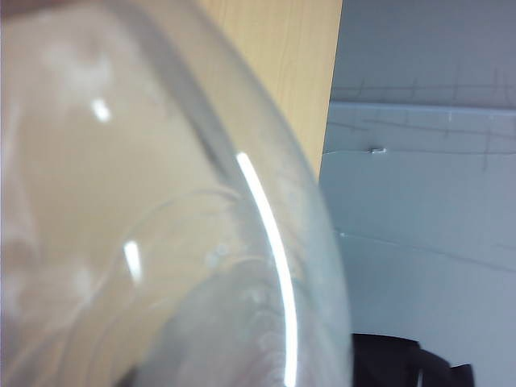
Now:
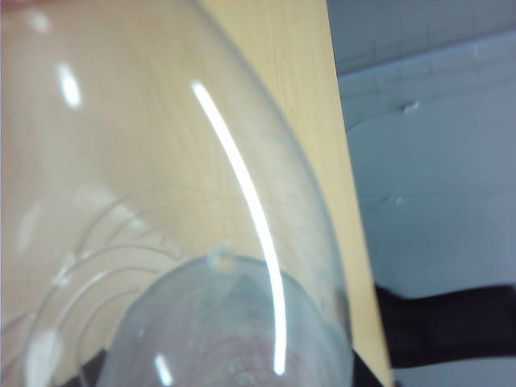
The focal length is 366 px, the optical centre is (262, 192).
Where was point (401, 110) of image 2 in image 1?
[370, 152]
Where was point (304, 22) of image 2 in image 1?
[316, 37]
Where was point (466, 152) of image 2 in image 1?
[416, 206]
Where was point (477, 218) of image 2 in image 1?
[409, 270]
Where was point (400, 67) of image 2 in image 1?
[380, 111]
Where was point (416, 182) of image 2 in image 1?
[365, 221]
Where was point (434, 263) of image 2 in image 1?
[360, 300]
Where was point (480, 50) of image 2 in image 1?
[454, 118]
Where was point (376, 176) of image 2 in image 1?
[331, 205]
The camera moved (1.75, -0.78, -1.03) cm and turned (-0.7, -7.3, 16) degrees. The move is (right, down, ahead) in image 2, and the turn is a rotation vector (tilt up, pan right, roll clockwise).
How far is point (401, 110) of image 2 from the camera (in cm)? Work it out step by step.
Same point in image 1: (370, 152)
Lens distortion: small
Corrected for the turn = (370, 152) rotated by (0.7, 7.3, -16) degrees = (406, 109)
Shift in x = 406 − 401 = 5 px, too small to triangulate
Depth ≈ 165.9 cm
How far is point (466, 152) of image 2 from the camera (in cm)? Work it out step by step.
Same point in image 1: (416, 206)
Lens distortion: small
Corrected for the turn = (416, 206) rotated by (0.7, 7.3, -16) degrees = (471, 150)
Shift in x = 471 − 466 = 5 px, too small to triangulate
Depth ≈ 155.4 cm
